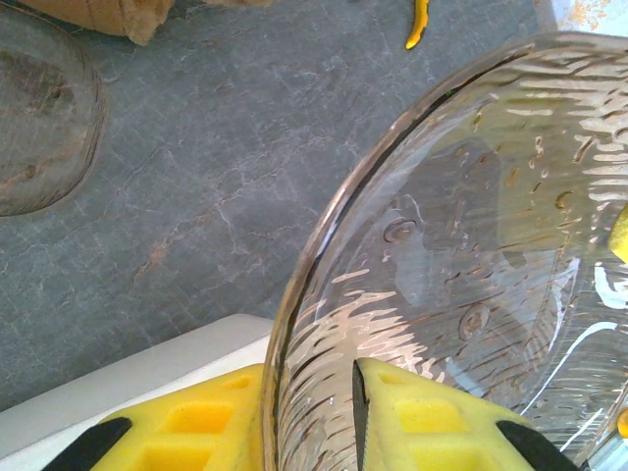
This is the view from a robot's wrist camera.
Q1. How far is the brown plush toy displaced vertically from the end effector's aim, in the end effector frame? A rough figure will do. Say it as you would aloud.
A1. up by ninety-two millimetres

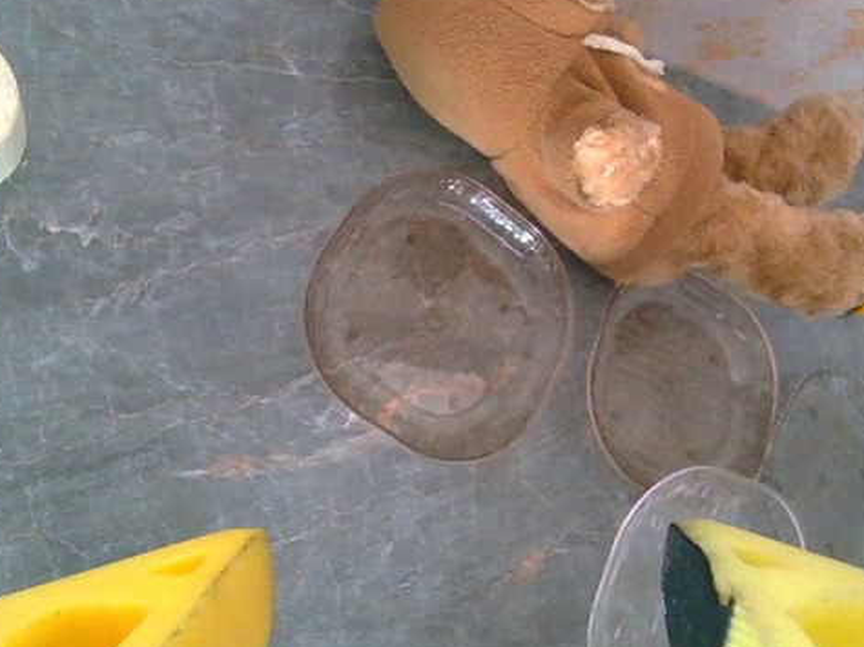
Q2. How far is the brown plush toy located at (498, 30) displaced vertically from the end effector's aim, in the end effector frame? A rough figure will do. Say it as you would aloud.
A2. up by thirty-seven millimetres

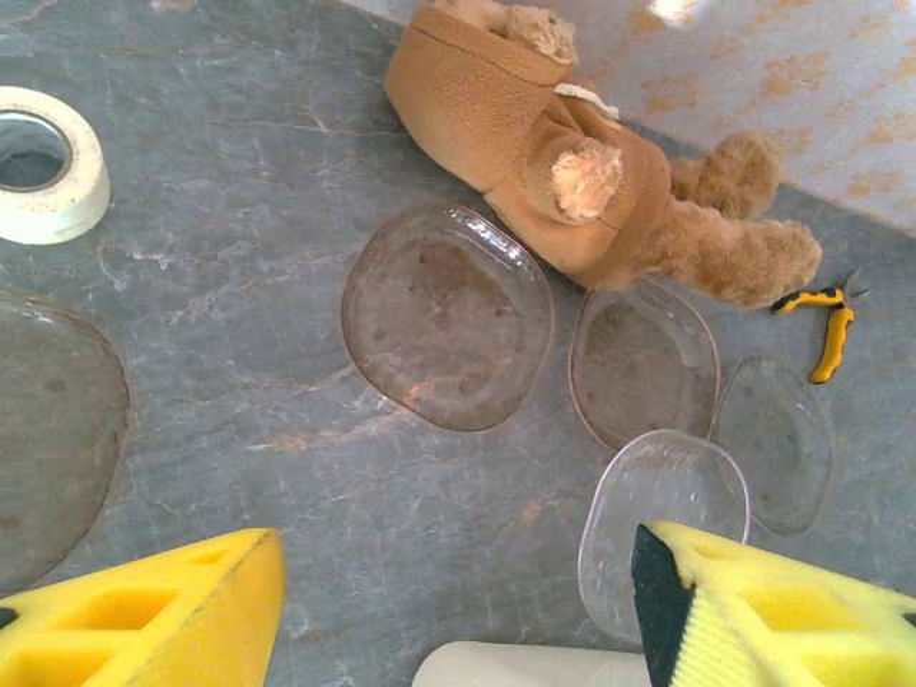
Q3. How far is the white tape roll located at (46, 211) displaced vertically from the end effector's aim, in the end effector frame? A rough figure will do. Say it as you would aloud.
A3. up by fourteen millimetres

